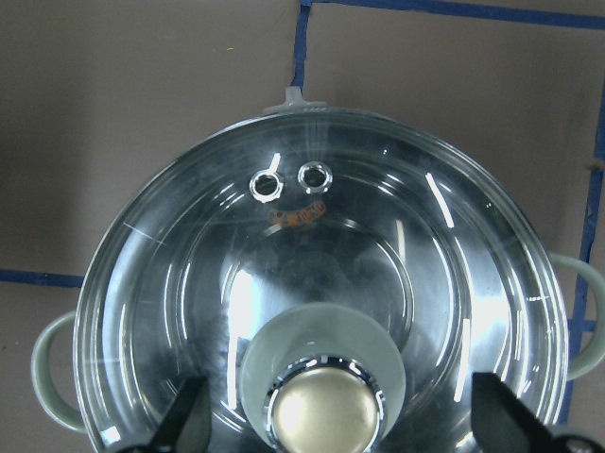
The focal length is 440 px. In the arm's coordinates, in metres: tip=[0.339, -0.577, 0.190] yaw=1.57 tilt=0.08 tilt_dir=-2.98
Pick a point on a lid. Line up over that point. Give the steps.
Lid: at (301, 222)
Spot straight below the gripper: (337, 387)
Offset right in the picture ≈ -0.014 m
Offset up in the picture ≈ 0.060 m
Picture right, in the arm's axes = (cos(yaw), sin(yaw)) = (cos(1.57), sin(1.57)) = (0.001, 1.000)
Picture up, in the arm's axes = (-sin(yaw), cos(yaw)) = (-1.000, 0.001)
Move = offset right × picture right + offset up × picture up = -0.014 × (0.001, 1.000) + 0.060 × (-1.000, 0.001) = (-0.060, -0.014) m
New position = tip + move = (0.339, -0.577) + (-0.060, -0.014) = (0.279, -0.591) m
Distance to move = √((-0.060)² + (-0.014)²) = 0.062 m
Lined up before the move (within 0.02 m)? 0.062 ≥ 0.02, so no
